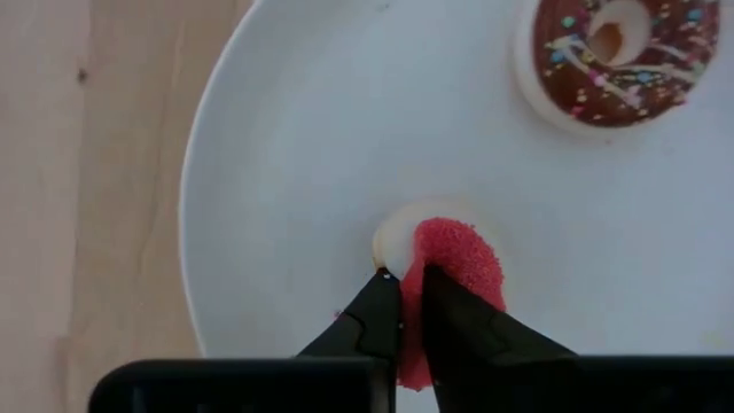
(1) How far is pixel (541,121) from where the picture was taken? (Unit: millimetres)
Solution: ~107 mm
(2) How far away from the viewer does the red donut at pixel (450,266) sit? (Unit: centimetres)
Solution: ~10.4 cm
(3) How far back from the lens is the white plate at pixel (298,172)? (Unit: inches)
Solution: ~4.3 in
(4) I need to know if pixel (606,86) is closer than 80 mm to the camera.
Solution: No
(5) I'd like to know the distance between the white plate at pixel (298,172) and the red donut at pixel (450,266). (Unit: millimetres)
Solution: ~51 mm
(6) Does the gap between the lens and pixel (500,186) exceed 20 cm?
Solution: No
